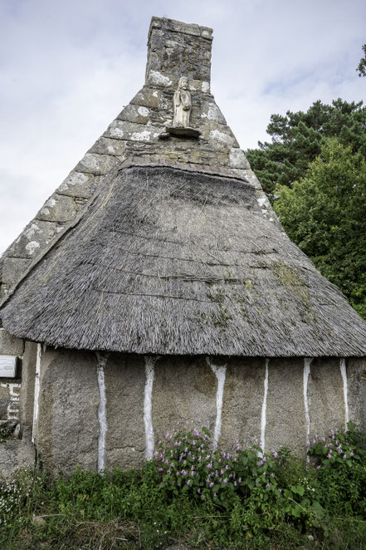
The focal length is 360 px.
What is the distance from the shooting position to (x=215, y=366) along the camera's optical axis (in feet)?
11.2

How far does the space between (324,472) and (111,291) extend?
2541 millimetres

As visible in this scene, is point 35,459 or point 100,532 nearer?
point 100,532

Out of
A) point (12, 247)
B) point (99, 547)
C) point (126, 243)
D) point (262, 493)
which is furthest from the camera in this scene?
point (12, 247)

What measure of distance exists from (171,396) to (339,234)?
973 cm

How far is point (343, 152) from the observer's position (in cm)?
1297

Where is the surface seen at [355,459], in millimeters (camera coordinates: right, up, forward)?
(1620, -1725, 3377)

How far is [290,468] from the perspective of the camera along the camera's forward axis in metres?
3.29

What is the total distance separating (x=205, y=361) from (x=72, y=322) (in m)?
1.28

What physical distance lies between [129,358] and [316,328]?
183 centimetres

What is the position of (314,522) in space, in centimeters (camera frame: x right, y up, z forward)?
(95, -180, 262)

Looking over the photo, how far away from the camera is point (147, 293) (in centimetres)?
330

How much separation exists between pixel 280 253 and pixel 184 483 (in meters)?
2.67

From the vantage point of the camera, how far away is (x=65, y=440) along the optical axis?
3.08m

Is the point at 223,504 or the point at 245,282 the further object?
the point at 245,282

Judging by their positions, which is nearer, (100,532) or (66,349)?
(100,532)

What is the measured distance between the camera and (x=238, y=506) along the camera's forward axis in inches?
108

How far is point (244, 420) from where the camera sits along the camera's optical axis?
3457mm

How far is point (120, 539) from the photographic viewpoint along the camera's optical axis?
2441mm

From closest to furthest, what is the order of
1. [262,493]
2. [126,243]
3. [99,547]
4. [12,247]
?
[99,547]
[262,493]
[126,243]
[12,247]

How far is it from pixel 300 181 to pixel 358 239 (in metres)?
6.59

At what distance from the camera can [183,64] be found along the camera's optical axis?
19.3ft

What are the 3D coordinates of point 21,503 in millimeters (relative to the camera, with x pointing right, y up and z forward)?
(-1233, -1743, 2742)
